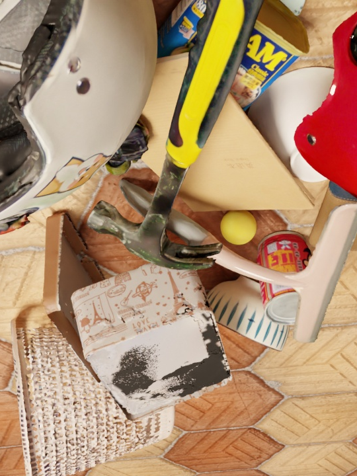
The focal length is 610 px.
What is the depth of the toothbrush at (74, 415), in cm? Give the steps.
Edges: (30, 412), (107, 412)
Real size across the view ≈ 13.0 cm
Size in the image = 107 - 30 = 77 px
Depth = focal length × real size / size in the image = 610 × 13.0 / 77 = 103.0 cm
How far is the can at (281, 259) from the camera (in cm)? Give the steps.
Edges: (293, 231), (272, 320)
Real size across the view ≈ 10.8 cm
Size in the image = √((293 - 272)² + (320 - 231)²) = 91 px
Depth = focal length × real size / size in the image = 610 × 10.8 / 91 = 72.4 cm
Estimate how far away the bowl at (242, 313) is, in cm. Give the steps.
Edges: (208, 292), (288, 333)
Real size across the view ≈ 11.3 cm
Size in the image = √((288 - 208)² + (333 - 292)²) = 90 px
Depth = focal length × real size / size in the image = 610 × 11.3 / 90 = 76.6 cm
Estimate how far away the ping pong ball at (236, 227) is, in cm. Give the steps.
Edges: (220, 227), (256, 227)
Real size across the view ≈ 4.1 cm
Size in the image = 256 - 220 = 36 px
Depth = focal length × real size / size in the image = 610 × 4.1 / 36 = 69.5 cm
